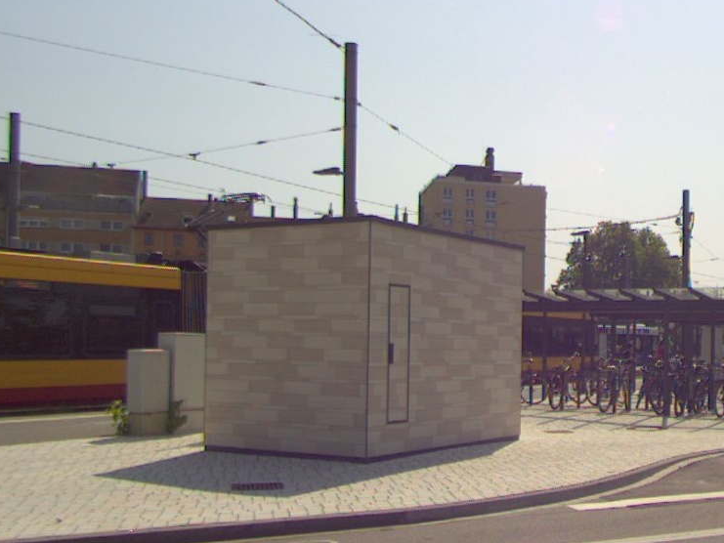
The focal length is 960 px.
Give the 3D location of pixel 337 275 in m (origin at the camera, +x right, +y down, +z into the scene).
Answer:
(-0.26, 0.05, 12.10)

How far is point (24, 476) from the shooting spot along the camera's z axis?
1053 centimetres

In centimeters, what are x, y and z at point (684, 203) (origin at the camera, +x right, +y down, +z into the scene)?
(1198, -253, 3479)

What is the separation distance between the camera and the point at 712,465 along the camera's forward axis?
10548 millimetres

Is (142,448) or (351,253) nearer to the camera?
(351,253)

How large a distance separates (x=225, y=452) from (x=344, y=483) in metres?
3.28

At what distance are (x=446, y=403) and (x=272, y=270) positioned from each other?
284 centimetres

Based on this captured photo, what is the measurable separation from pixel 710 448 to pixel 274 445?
5.60 metres

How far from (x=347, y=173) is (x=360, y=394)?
8437 mm

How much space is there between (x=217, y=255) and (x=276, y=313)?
4.08 ft

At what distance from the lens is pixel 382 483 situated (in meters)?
9.39

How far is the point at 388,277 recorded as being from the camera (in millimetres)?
12281

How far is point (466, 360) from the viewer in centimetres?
1363

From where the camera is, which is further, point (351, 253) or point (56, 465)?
point (351, 253)

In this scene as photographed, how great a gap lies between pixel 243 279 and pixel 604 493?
594cm

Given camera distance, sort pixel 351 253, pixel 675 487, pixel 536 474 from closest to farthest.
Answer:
pixel 675 487, pixel 536 474, pixel 351 253

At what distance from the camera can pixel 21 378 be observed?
71.4 feet

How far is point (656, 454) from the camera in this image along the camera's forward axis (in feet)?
36.3

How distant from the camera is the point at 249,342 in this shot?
42.6ft

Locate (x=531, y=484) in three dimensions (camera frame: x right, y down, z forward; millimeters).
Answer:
(1596, 1971, 9085)

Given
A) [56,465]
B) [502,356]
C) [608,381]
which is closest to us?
[56,465]

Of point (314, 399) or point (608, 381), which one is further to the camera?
point (608, 381)

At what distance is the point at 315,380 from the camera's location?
40.1 feet
